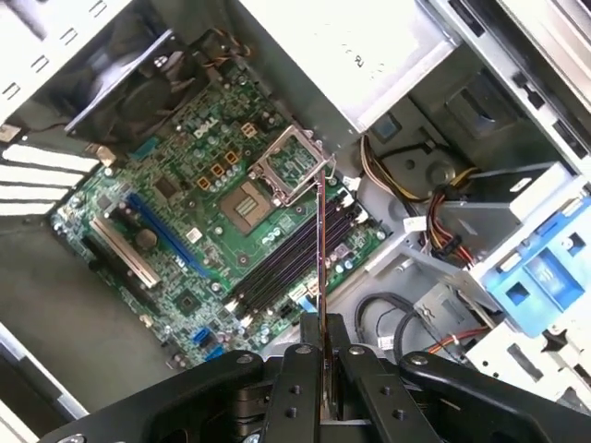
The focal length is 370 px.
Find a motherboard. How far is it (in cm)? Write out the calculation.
Position in the image: (196, 226)
Edge pixels: (129, 305), (318, 145)
Apparent span = √((318 - 129)² + (305 - 145)²) = 248 px
Physical span ≈ 24.4 cm
Distance = focal length × physical span / apparent span = 370 × 24.4 / 248 = 36.4 cm
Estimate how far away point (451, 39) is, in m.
0.21
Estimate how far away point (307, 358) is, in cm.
11.3
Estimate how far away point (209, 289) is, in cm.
36.5
